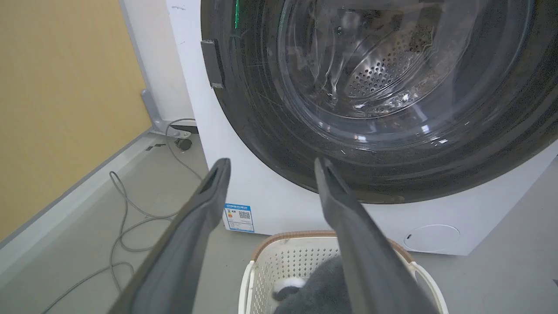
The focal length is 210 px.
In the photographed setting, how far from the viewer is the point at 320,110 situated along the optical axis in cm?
37.0

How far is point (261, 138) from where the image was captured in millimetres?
348

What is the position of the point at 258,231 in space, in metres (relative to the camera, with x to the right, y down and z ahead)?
(-0.048, 0.206, 0.554)

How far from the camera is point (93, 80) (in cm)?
70.8

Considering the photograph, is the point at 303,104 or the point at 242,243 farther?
the point at 242,243

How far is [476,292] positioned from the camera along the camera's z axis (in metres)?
0.448

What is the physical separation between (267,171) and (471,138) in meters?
0.334

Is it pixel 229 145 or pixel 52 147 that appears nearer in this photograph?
pixel 229 145

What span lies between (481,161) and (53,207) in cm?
106.1

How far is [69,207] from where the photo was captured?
2.227ft

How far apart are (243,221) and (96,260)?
1.374ft

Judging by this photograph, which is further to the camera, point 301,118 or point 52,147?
point 52,147

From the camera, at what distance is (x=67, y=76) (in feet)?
2.067

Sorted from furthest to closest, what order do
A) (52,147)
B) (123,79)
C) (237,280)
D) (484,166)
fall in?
(123,79) → (52,147) → (237,280) → (484,166)

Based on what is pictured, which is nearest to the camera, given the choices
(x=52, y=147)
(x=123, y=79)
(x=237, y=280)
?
(x=237, y=280)

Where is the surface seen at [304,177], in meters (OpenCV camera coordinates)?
(0.048, 0.044, 0.376)

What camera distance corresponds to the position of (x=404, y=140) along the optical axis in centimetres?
35.4

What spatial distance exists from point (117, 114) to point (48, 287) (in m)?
0.580

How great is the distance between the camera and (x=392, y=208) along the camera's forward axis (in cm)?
43.0

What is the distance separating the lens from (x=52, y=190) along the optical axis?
623 mm

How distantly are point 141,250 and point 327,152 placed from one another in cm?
56.8

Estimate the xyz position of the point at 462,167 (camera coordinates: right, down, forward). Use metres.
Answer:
(0.286, 0.024, 0.319)

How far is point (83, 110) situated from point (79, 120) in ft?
0.121
